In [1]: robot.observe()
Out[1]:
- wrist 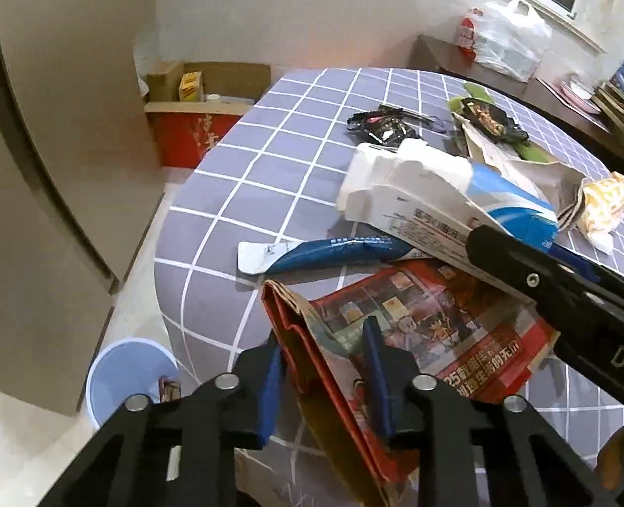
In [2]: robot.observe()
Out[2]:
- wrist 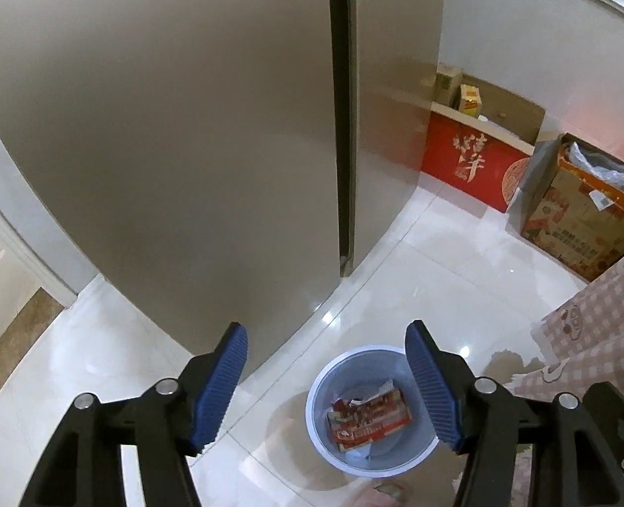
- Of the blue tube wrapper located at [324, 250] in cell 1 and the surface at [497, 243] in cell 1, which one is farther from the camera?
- the blue tube wrapper located at [324, 250] in cell 1
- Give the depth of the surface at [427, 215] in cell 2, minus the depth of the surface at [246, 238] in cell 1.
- 35.3 inches
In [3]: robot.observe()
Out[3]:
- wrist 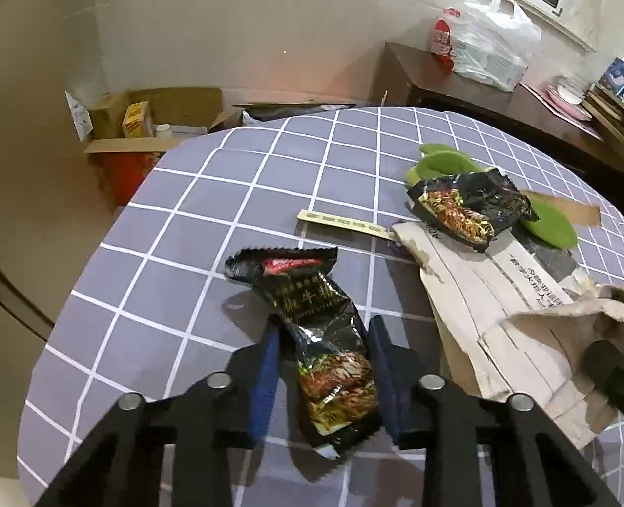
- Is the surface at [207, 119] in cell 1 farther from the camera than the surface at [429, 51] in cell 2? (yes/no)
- yes
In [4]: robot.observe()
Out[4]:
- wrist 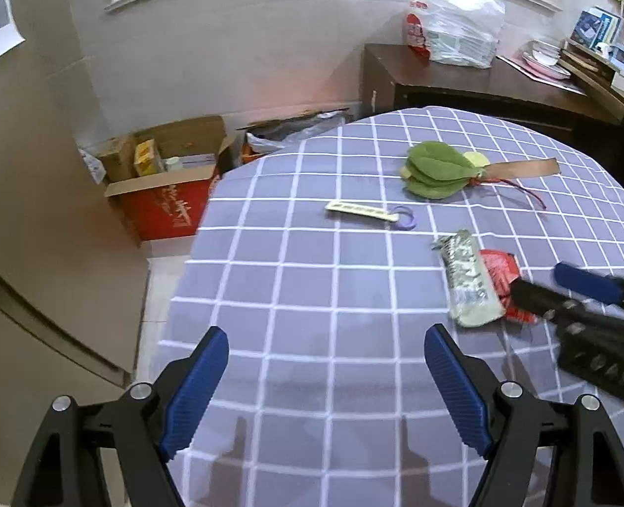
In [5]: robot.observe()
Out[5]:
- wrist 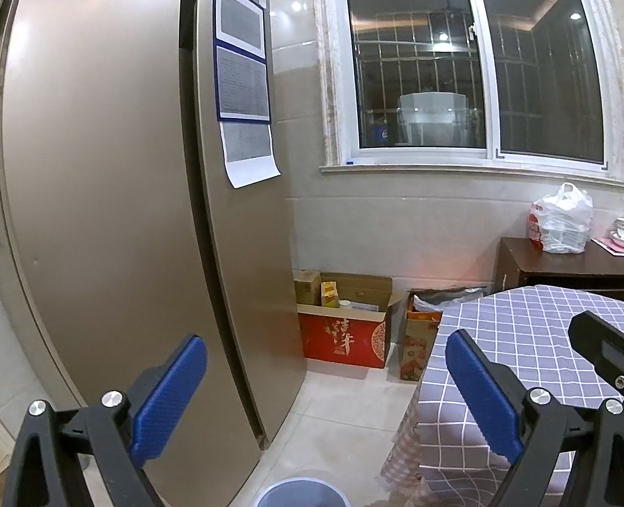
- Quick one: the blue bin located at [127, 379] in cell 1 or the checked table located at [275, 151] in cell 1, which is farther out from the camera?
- the blue bin
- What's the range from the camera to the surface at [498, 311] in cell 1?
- 5.0 inches
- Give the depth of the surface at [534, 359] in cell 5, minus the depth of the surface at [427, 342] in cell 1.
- 10.7 inches
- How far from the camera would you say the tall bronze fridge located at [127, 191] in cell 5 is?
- 18.3 inches
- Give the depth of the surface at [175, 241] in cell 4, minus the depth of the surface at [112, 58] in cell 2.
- 40.5 inches
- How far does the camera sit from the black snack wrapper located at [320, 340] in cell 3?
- 4.4 inches
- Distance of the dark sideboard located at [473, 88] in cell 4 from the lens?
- 23.3 inches
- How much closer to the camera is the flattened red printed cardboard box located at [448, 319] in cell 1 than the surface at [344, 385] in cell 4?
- 1.4 inches
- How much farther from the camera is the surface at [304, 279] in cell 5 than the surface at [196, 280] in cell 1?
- 51.1 inches
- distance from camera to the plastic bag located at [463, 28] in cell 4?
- 23.7 inches
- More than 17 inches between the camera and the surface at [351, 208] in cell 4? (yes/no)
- no
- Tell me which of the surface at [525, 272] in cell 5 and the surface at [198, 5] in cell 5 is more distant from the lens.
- the surface at [525, 272] in cell 5
